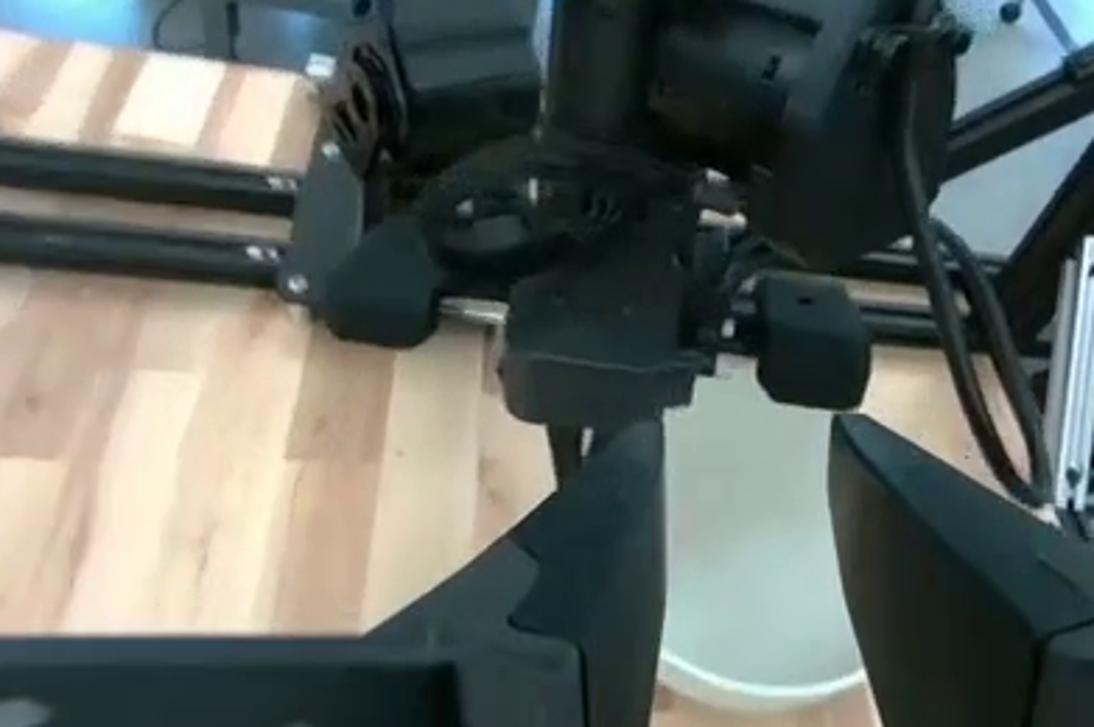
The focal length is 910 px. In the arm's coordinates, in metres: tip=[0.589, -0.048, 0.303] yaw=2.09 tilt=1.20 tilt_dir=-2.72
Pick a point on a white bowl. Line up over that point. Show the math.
White bowl: at (742, 543)
Going straight down, the gripper lands: below the picture
Offset right in the picture ≈ 0.093 m
Offset up in the picture ≈ 0.168 m
Picture right, in the arm's axes = (cos(yaw), sin(yaw)) = (cos(2.09), sin(2.09)) = (-0.496, 0.868)
Picture up, in the arm's axes = (-sin(yaw), cos(yaw)) = (-0.868, -0.496)
Move = offset right × picture right + offset up × picture up = 0.093 × (-0.496, 0.868) + 0.168 × (-0.868, -0.496) = (-0.192, -0.003) m
New position = tip + move = (0.589, -0.048) + (-0.192, -0.003) = (0.397, -0.051) m
Length of the move = √((-0.192)² + (-0.003)²) = 0.192 m
Lined up before moving (within 0.02 m)? 0.192 ≥ 0.02, so no
